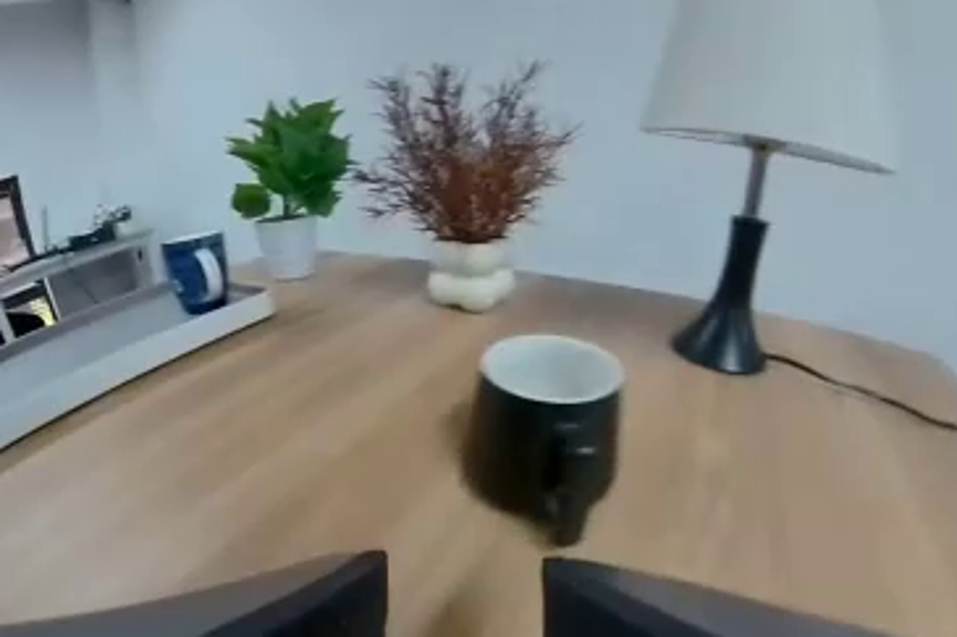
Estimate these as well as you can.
the black cup span across (cm) = 6.8
the black cup depth estimate (cm) = 17.0
